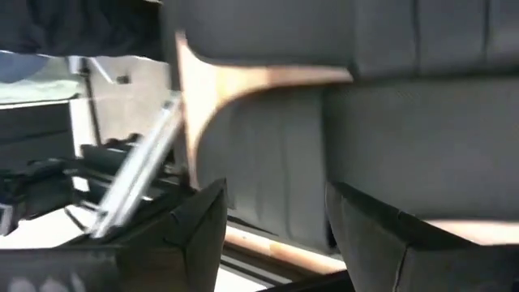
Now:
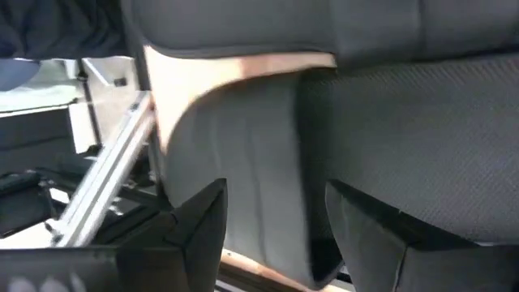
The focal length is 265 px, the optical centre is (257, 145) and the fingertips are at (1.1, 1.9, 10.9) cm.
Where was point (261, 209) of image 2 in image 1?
[288, 197]
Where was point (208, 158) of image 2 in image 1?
[241, 152]
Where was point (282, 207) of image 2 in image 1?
[307, 193]
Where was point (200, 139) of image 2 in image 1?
[236, 135]
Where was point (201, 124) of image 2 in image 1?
[237, 123]
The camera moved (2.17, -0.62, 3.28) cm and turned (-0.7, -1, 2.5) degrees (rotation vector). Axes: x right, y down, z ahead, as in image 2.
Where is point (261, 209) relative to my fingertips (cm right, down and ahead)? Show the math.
In image 1: (288, 197)
Lens distortion: small
Corrected for the turn = (288, 197) rotated by (0.7, 1, -2.5) degrees = (295, 192)
Shift in x = 295 − 261 = 34 px
Pixels from centre = 295 − 257 = 38 px
Depth = (focal length × move right − pixels from centre × move ahead) / shift = (265 × 2.17 − 38 × 3.28) / 34 = (575.05 − 124.64) / 34 = 450.41 / 34 = 13.2 cm
Right of the camera = (x − centre x) × depth / focal length = (261 − 257) × 13.2 / 265 = 0.2 cm
Down from the camera = (y − centre y) × depth / focal length = (209 − 145) × 13.2 / 265 = 3.2 cm
From the fingertips = (right, down, depth) − fingertips = (0.2, 3.2, 13.2) − (1.1, 1.9, 10.9) = (-0.9, 1.3, 2.3) cm
Between the fingers? no
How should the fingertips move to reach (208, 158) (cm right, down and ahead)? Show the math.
In image 1: (241, 152)
Lens distortion: small
Corrected for the turn = (241, 152) rotated by (0.7, 1, -2.5) degrees = (246, 149)
Shift in x = 246 − 208 = 38 px
Pixels from centre = 246 − 257 = -11 px
Depth = (focal length × move right − pixels from centre × move ahead) / shift = (265 × 2.17 − (-11) × 3.28) / 38 = (575.05 − (-36.08)) / 38 = 611.13 / 38 = 16.1 cm
Right of the camera = (x − centre x) × depth / focal length = (208 − 257) × 16.1 / 265 = -3.0 cm
Down from the camera = (y − centre y) × depth / focal length = (158 − 145) × 16.1 / 265 = 0.8 cm
From the fingertips = (right, down, depth) − fingertips = (-3.0, 0.8, 16.1) − (1.1, 1.9, 10.9) = (-4.1, -1.1, 5.2) cm
Between the fingers? no
